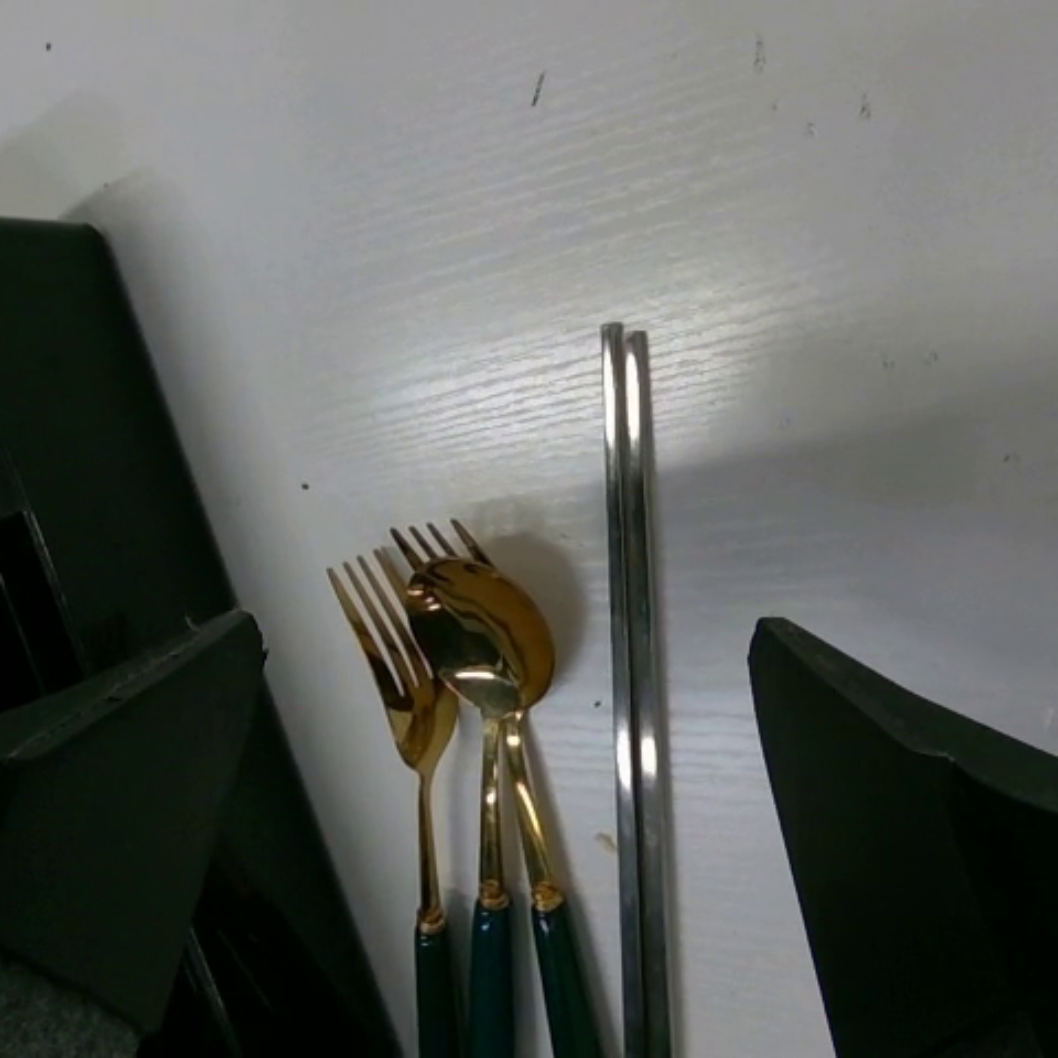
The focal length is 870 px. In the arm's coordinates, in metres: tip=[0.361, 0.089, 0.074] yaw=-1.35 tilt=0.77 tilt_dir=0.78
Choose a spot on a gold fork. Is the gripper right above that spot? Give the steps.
Gold fork: at (419, 706)
Where the gripper would land: (627, 553)
Gap right in the image ~ -0.051 m
Gap up in the image ~ -0.045 m
Image right, in the arm's axes = (cos(yaw), sin(yaw)) = (cos(-1.35), sin(-1.35)) = (0.219, -0.976)
Image up, in the arm's axes = (-sin(yaw), cos(yaw)) = (0.976, 0.219)
Move = gap right * image right + gap up * image up = -0.051 * (0.219, -0.976) + (-0.045) * (0.976, 0.219) = (-0.055, 0.040) m
Target = tip + move = (0.361, 0.089) + (-0.055, 0.040) = (0.306, 0.129) m
Length of the move = sqrt((-0.055)**2 + 0.040**2) = 0.068 m
Lined up (within 0.02 m)? 0.068 >= 0.02, so no
